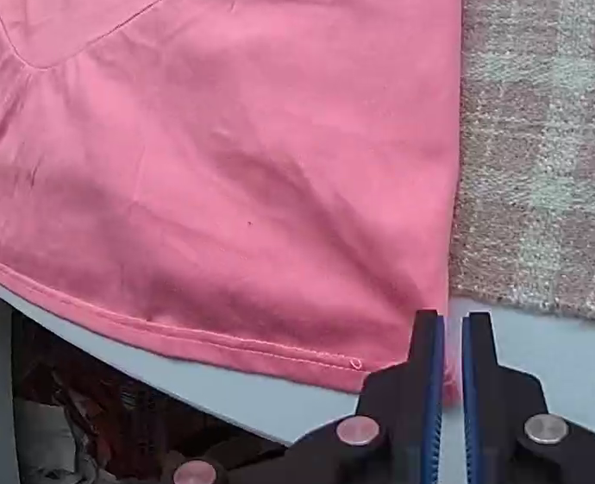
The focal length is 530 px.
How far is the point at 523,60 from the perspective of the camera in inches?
6.07

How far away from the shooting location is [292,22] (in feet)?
0.665

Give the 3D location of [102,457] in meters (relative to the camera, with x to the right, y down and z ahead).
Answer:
(-0.480, 0.491, 1.103)

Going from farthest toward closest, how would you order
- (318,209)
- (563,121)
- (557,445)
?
(318,209), (563,121), (557,445)

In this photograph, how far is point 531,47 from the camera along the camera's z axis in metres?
0.153

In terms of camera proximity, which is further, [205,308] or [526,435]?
[205,308]

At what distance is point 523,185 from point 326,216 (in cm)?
7.0

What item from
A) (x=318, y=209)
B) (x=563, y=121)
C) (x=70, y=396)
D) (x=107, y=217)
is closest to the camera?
(x=563, y=121)

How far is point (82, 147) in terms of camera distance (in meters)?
0.269

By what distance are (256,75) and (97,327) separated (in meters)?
0.147

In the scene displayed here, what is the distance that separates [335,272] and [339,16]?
9.7cm

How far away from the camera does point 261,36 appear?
210 millimetres

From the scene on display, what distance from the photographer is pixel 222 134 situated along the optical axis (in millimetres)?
215

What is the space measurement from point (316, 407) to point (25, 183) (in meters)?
0.230

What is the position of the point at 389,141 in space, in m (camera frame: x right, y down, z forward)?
(0.031, -0.034, 0.177)

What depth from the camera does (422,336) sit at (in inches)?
4.44

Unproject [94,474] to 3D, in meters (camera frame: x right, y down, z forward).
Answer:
(-0.510, 0.537, 1.105)

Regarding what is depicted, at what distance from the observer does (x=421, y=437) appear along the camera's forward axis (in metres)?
0.084

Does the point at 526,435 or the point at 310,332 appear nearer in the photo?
the point at 526,435

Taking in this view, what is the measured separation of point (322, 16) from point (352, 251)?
0.093 metres

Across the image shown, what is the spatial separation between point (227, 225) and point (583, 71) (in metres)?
0.144

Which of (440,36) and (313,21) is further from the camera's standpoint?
(313,21)

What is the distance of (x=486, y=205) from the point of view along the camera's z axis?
0.159m
